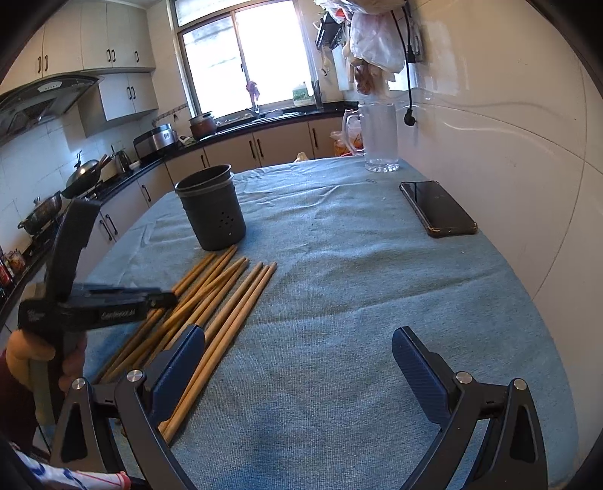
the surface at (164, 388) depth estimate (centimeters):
6.6
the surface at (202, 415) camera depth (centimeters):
13.6
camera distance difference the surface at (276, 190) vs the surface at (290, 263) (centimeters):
18.0
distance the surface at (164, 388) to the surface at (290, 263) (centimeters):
20.4
